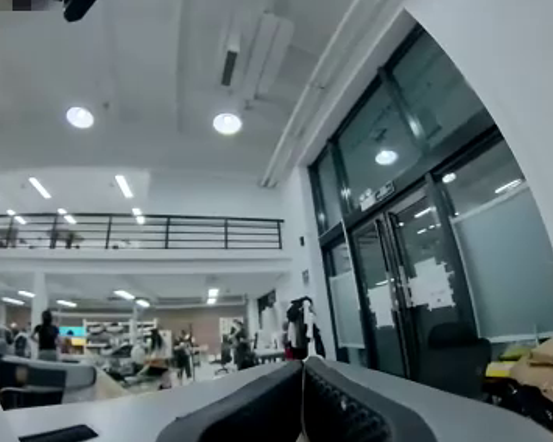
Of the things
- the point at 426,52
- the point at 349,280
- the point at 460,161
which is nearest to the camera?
the point at 460,161

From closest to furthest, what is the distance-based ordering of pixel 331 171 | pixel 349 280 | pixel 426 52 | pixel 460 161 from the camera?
pixel 460 161
pixel 426 52
pixel 349 280
pixel 331 171

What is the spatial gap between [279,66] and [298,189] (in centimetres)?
227.6

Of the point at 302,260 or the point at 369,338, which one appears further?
the point at 302,260

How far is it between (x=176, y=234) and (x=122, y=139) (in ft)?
8.315

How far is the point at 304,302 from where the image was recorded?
3702mm

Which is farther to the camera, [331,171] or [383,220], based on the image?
[331,171]

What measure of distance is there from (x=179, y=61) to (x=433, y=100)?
410.1 cm

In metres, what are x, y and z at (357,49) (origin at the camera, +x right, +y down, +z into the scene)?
(1.085, -2.515, 2.892)

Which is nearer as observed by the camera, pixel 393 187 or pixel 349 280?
pixel 393 187

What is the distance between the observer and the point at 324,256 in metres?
4.164

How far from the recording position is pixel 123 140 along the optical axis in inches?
189.22

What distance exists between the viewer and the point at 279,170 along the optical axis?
5.314 meters

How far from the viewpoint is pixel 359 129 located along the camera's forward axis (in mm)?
3491

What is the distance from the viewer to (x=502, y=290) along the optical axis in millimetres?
1338

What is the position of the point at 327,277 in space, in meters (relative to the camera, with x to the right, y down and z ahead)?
(0.909, 1.008, 3.994)

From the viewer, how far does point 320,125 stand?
12.850 feet

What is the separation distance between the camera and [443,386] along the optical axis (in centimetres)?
106.5

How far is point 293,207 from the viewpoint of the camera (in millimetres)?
4922

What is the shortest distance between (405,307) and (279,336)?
2734 mm

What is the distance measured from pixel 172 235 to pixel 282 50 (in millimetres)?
3934

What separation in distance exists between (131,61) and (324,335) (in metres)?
5.995

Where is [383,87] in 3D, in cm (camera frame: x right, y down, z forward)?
(146.9, -193.9, 293.1)
